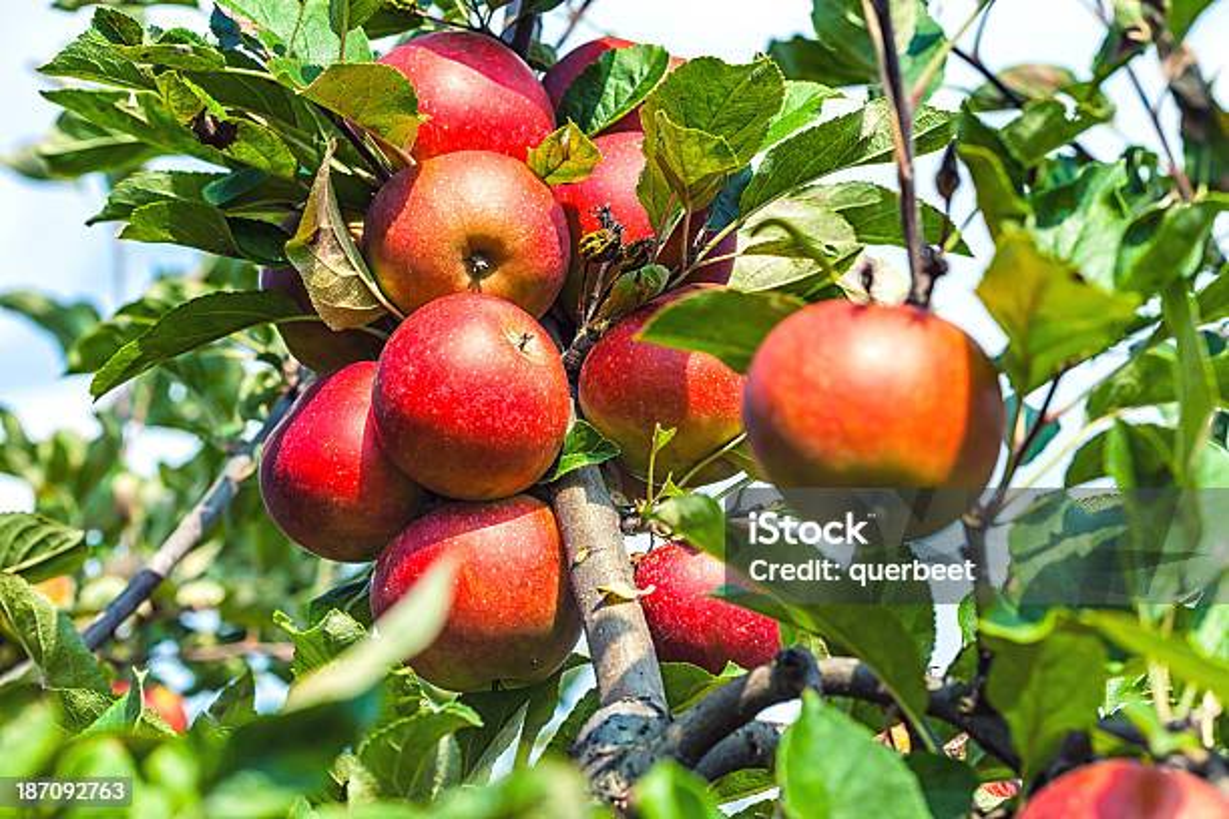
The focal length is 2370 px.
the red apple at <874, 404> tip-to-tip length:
6.9 centimeters
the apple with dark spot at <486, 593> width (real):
6.9 centimeters
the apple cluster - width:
15.8 centimeters
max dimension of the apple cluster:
22.7 centimeters
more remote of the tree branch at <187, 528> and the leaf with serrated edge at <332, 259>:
the tree branch
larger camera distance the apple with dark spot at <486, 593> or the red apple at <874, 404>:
the apple with dark spot
